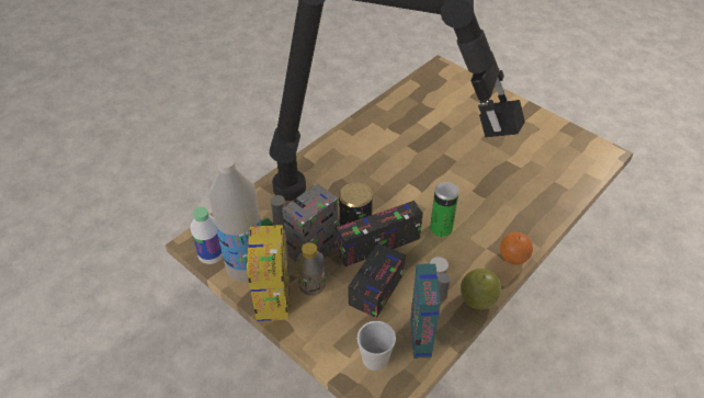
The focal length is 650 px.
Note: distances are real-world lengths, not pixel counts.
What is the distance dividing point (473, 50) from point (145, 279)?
4.827 feet

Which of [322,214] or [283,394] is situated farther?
[283,394]

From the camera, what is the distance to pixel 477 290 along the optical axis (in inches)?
51.05

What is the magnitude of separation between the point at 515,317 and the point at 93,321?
1.351 m

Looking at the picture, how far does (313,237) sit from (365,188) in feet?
0.559

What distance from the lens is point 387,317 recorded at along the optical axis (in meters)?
1.337

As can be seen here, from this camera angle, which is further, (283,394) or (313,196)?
(283,394)

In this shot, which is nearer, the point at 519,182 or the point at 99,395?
the point at 519,182

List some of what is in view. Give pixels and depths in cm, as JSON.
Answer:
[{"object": "bottle", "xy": [205, 237], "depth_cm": 136.8}, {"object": "block", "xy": [506, 118], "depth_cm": 131.3}, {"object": "box", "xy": [376, 280], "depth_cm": 131.5}]

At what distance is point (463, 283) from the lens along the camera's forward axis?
132.5 cm

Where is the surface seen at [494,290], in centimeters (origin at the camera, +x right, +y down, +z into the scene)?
(28.7, 18.4, 129.9)

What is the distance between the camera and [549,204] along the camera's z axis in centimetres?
154.7

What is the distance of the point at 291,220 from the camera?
133.2 cm

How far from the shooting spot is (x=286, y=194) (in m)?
1.539

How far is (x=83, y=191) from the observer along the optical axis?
2.500 metres

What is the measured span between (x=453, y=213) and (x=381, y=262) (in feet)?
0.682

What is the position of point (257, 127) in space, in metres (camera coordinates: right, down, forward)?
(-0.396, -0.299, 2.745)

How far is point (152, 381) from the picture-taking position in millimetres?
1973
